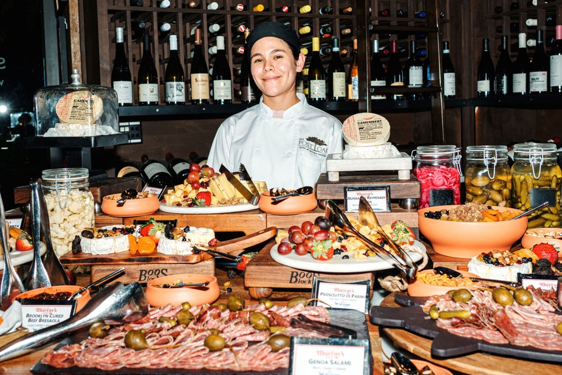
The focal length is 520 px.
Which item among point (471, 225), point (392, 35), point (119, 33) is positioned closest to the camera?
point (471, 225)

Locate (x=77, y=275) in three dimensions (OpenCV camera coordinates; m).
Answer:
(-0.69, 0.29, 1.80)

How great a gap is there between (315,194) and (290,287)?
0.53 metres

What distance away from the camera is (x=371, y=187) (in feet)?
5.94

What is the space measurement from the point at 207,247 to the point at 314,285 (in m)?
0.44

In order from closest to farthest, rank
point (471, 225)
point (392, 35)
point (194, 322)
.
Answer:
point (194, 322)
point (471, 225)
point (392, 35)

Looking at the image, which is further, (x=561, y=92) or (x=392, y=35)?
(x=392, y=35)

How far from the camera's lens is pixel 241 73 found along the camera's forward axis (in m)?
3.85

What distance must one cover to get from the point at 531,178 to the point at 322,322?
46.1 inches

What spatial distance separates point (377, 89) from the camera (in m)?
3.13

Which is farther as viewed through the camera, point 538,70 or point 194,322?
point 538,70

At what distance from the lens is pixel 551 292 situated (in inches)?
51.7

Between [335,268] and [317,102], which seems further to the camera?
[317,102]

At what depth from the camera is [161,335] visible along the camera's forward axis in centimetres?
113

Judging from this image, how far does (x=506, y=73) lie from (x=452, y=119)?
0.49 m

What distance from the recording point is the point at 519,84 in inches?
132

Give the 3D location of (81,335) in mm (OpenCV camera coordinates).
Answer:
(-438, 321, 1171)

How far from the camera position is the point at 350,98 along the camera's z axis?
353cm

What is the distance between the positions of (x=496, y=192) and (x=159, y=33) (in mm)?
2485

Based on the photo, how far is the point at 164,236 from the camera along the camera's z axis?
1.61m

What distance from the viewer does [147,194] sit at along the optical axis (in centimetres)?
194

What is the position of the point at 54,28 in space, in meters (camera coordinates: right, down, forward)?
(-1.20, -0.85, 2.72)

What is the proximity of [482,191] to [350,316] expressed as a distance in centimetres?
105
